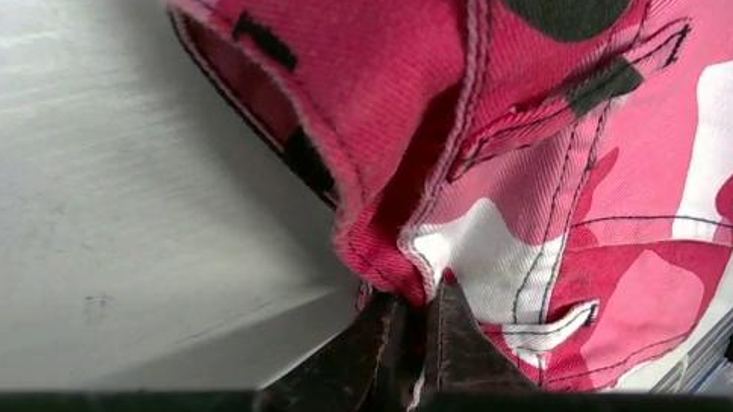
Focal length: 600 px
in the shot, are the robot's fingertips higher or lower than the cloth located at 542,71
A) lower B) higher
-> A
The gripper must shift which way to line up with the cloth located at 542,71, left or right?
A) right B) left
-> A
